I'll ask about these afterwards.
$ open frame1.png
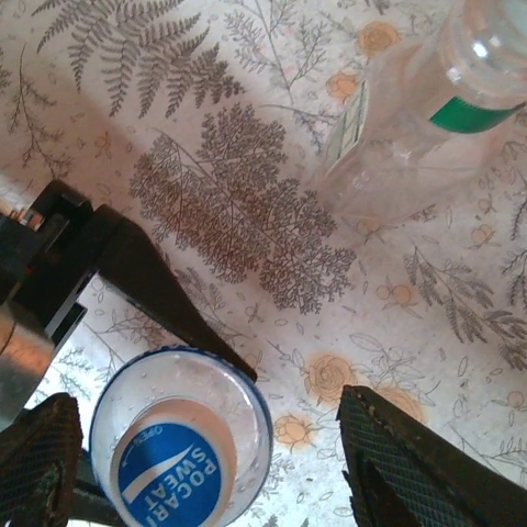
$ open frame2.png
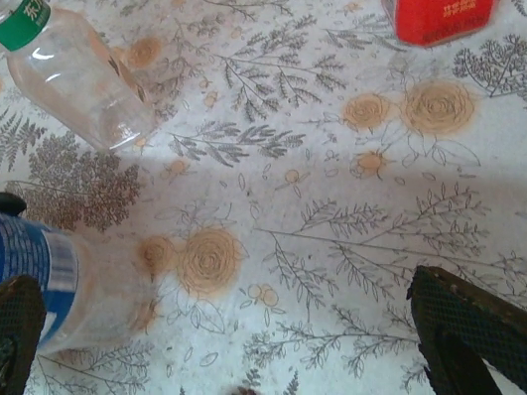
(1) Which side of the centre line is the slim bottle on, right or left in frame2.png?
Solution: Left
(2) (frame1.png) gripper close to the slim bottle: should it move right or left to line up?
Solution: Right
